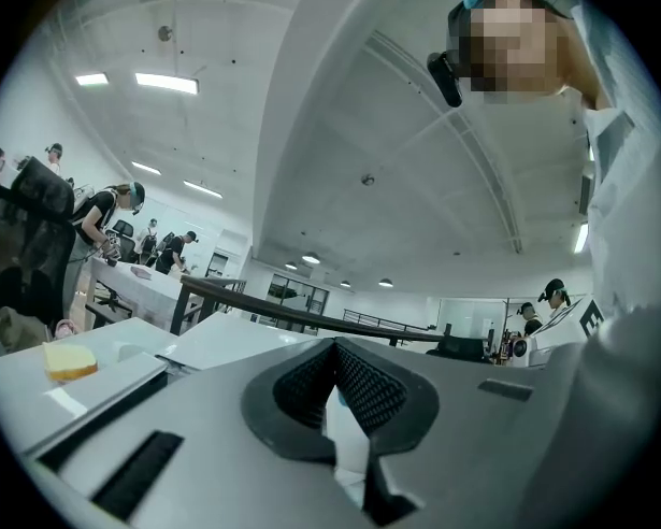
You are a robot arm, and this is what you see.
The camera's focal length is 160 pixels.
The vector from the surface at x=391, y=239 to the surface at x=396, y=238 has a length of 0.13 meters.
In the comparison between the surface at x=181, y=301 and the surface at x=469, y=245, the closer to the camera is the surface at x=181, y=301.
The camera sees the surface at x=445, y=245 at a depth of 3.89 meters.
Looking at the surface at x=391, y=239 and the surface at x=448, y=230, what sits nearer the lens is the surface at x=448, y=230.
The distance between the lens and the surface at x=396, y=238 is 4.26 meters.
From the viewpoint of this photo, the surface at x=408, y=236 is 4.02 meters away.
